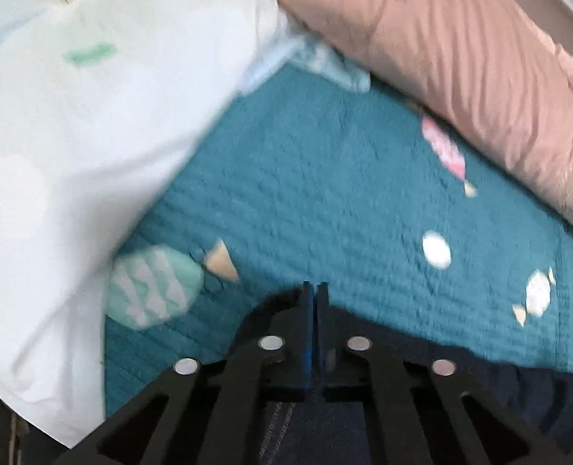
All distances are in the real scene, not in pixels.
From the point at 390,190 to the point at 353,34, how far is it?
0.760 ft

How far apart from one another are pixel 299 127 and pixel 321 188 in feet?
0.262

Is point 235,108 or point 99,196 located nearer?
point 99,196

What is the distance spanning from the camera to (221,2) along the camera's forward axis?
236mm

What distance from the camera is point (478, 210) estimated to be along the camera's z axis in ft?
0.944

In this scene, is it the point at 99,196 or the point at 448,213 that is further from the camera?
the point at 448,213

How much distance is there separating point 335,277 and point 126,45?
300 mm

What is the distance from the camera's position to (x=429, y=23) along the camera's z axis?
234 millimetres

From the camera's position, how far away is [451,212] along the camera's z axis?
0.918 ft

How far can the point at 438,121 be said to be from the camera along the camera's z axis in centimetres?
33.8

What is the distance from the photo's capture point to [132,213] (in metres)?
0.206

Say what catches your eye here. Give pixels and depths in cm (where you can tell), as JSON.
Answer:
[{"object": "teal quilted bedspread", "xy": [336, 199], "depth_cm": 26.1}, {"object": "white pillow", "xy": [70, 133]}, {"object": "pink bolster pillow", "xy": [470, 66], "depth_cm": 25.2}]

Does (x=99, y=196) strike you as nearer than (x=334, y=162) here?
Yes

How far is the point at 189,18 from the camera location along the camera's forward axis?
220 millimetres

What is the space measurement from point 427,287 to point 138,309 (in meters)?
0.264

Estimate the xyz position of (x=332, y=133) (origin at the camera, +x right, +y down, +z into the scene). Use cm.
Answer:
(5.0, -11.2, 29.0)

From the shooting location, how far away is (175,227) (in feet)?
0.732

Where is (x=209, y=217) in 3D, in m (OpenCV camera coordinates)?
(-0.068, -0.013, 0.233)
